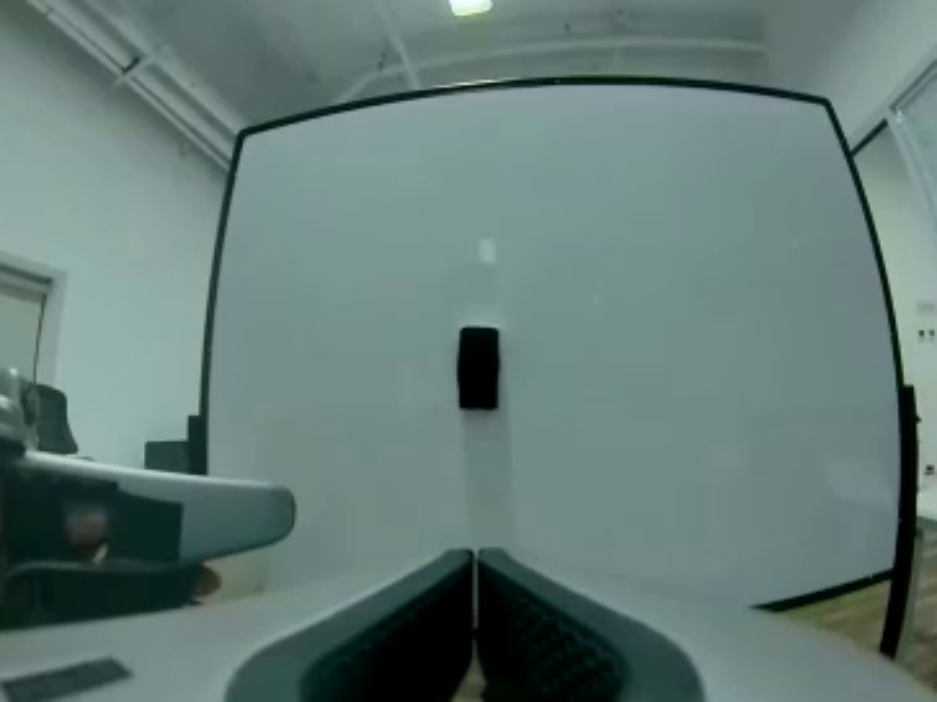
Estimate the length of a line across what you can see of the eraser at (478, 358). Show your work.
True size ~ 10.7 cm
Edge pixels: (478, 326), (478, 409)
Size in the image = 409 - 326 = 83 px
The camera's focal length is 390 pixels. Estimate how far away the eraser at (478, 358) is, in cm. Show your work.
Depth = focal length * true size / size in the image = 390 * 10.7 / 83 = 50.3 cm
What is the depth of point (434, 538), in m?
0.500
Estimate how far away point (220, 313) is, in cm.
59.9
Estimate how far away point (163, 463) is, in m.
1.646
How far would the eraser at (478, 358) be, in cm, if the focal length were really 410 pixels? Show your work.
Depth = focal length * true size / size in the image = 410 * 10.7 / 83 = 52.9 cm
